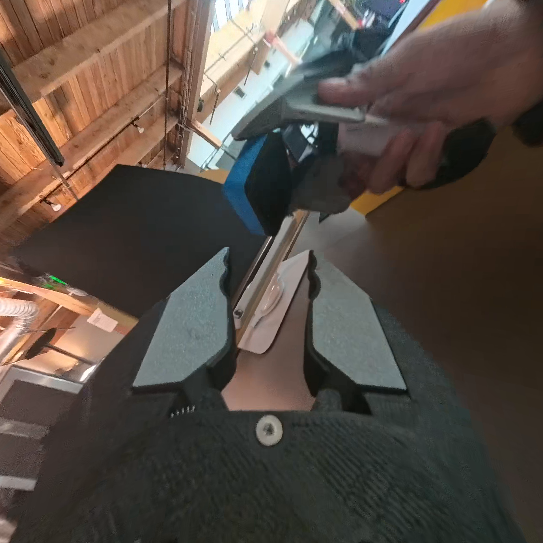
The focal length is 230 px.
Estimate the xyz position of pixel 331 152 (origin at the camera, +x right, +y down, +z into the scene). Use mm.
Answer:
(53, -105, 201)

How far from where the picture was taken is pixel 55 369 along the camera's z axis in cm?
434.4

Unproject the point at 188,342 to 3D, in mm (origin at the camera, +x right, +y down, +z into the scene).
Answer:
(-27, 23, 74)

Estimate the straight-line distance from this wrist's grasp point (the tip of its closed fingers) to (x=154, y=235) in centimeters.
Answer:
32.4

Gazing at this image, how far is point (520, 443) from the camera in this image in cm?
11.3

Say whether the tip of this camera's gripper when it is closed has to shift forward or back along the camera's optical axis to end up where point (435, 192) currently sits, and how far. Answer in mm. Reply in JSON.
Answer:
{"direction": "forward", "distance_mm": 111}

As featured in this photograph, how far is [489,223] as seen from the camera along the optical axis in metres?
0.189

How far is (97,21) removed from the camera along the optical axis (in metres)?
2.749

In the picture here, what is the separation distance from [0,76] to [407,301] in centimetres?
332.0

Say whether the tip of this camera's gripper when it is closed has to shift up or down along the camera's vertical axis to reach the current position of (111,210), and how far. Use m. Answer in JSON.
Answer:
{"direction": "up", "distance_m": 0.107}

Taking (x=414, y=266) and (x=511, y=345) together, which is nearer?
(x=511, y=345)

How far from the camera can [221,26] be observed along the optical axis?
4947 millimetres

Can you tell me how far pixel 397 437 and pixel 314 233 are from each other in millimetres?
490

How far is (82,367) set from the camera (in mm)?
4360

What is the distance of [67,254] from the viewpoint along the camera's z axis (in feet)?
1.306

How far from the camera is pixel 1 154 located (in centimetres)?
272.5

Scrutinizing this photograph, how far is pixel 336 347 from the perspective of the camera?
0.073m

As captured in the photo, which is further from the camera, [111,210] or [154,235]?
[111,210]

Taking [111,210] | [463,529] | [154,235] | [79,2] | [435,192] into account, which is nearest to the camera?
[463,529]

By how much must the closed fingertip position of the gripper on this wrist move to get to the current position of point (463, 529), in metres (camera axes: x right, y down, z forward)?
(0.032, 0.057, -0.115)

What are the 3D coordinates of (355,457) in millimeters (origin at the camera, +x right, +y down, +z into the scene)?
(17, 37, 46)

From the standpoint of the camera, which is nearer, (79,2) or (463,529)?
(463,529)

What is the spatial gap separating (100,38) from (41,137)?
4.628ft

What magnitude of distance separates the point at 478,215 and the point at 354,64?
0.164 meters

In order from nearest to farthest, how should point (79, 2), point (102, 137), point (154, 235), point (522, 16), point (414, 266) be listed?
point (522, 16) → point (414, 266) → point (154, 235) → point (79, 2) → point (102, 137)

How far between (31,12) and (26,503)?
3.857m
